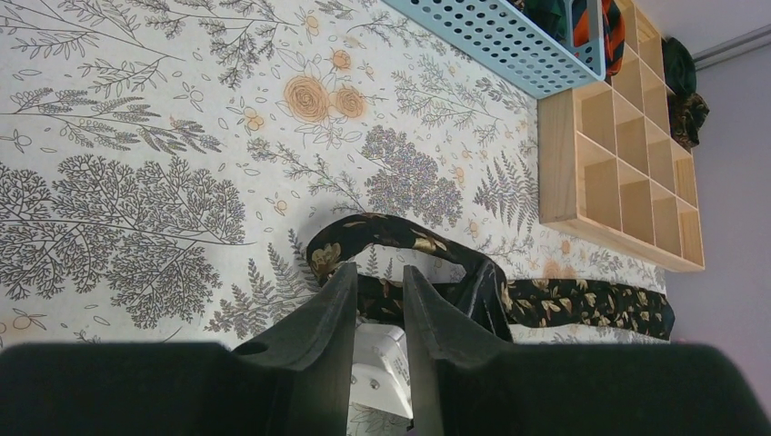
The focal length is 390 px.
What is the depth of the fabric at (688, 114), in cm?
71.9
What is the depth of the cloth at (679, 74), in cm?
77.3
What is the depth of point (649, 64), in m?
0.693
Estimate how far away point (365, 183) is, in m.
0.340
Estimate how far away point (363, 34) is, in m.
0.362
